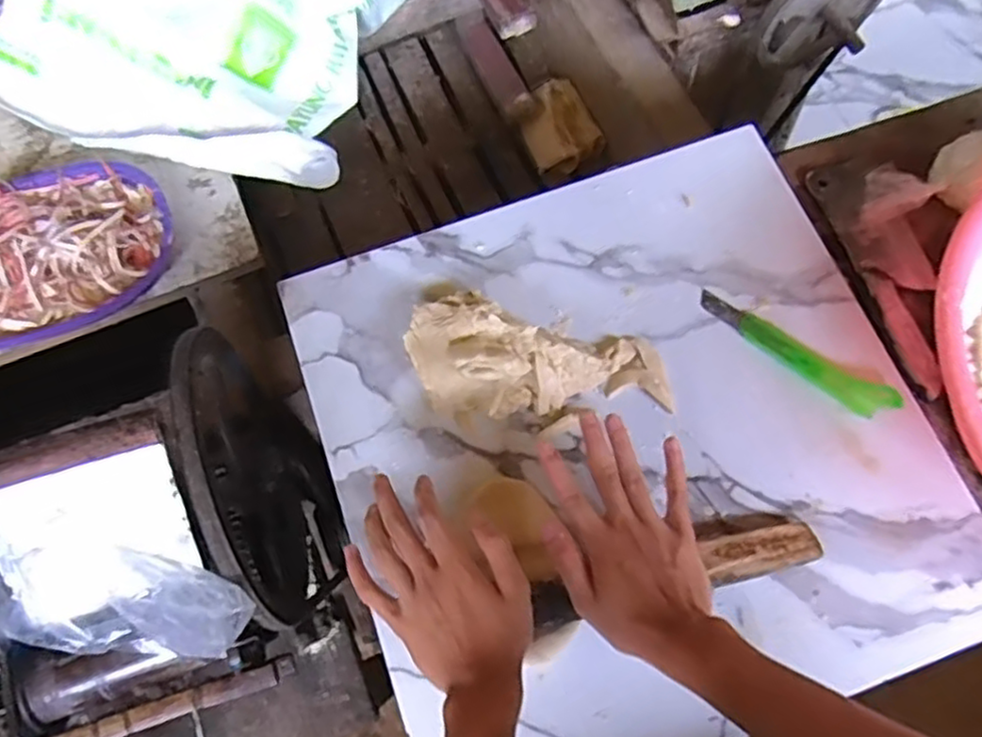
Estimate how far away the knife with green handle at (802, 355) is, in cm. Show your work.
Edges: (700, 301), (900, 408)
Actual span ≈ 19.9 cm
Apparent span = √((900 - 700)² + (408 - 301)²) = 227 px
Focal length ≈ 700 px
Depth = focal length · actual span / apparent span = 700 · 19.9 / 227 = 61.4 cm
